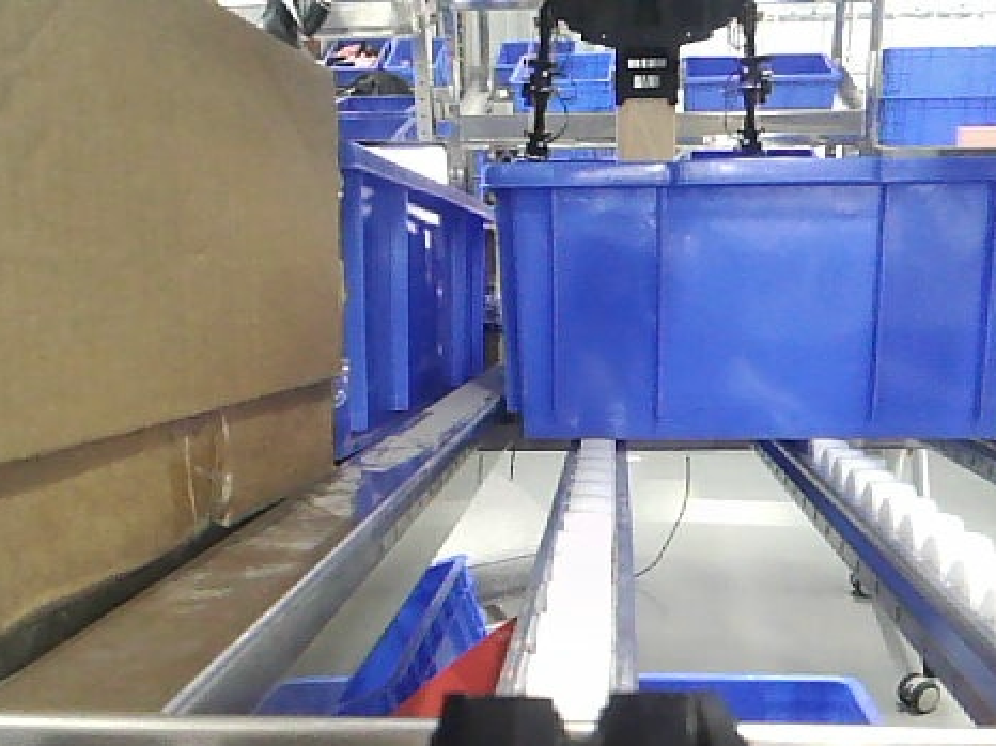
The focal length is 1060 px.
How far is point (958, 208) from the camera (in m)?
0.642
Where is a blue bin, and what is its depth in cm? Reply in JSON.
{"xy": [776, 289], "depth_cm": 66.3}
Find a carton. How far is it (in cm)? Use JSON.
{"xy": [90, 276], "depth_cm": 30.8}
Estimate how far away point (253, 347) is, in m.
0.427
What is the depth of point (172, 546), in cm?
37.5
